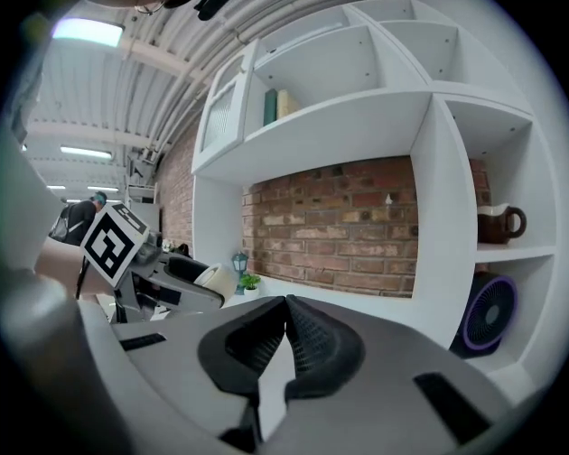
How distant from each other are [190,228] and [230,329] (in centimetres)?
148.8

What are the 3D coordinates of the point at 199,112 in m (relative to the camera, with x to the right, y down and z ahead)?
(-1.157, -1.561, 1.344)

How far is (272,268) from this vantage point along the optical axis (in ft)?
2.20

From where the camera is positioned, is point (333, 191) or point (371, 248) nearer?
point (371, 248)

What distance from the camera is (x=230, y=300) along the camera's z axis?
0.52m

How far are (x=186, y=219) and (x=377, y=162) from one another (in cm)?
163.8

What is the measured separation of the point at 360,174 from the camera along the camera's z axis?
45.2cm

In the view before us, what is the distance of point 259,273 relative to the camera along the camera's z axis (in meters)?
0.71

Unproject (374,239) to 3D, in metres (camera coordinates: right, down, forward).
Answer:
(0.319, 0.043, 0.433)

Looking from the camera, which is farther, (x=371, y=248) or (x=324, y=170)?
(x=324, y=170)

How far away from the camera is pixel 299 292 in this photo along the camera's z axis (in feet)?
1.61

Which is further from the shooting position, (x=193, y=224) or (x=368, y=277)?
(x=193, y=224)

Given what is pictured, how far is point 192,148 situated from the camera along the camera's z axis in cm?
128.5

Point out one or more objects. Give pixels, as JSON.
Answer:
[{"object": "purple fan", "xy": [486, 311]}, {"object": "dark jug", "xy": [497, 221]}]

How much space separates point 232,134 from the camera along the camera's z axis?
31.0 centimetres

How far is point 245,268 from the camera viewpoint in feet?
1.99

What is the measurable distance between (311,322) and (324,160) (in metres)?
0.46

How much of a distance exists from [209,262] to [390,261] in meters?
0.70
